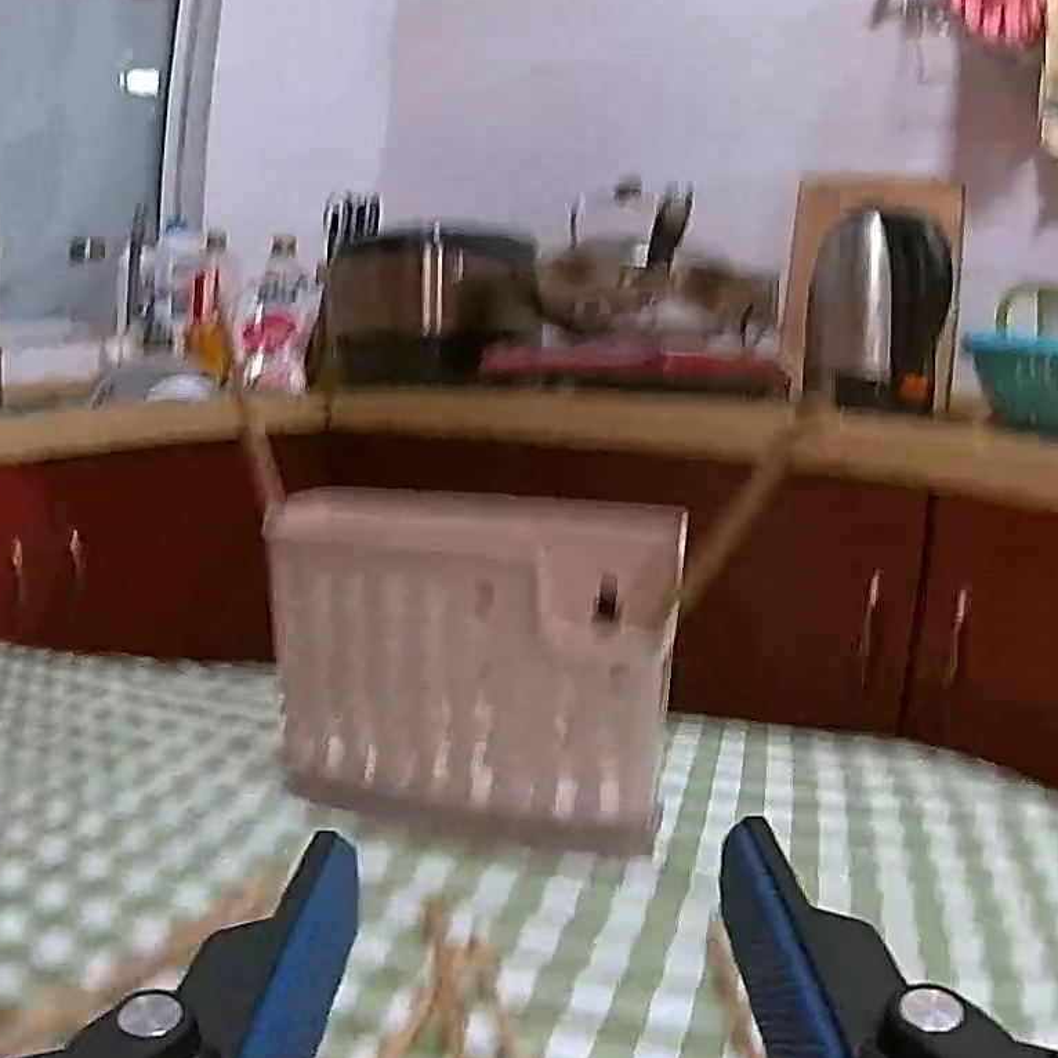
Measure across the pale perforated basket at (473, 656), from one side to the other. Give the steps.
True span ≈ 15.7 cm
Edge pixels: (454, 826), (477, 496)
Apparent span = √((477 − 454)² + (826 − 496)²) = 331 px
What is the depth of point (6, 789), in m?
0.402
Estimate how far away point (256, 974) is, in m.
0.083
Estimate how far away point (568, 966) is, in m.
0.305
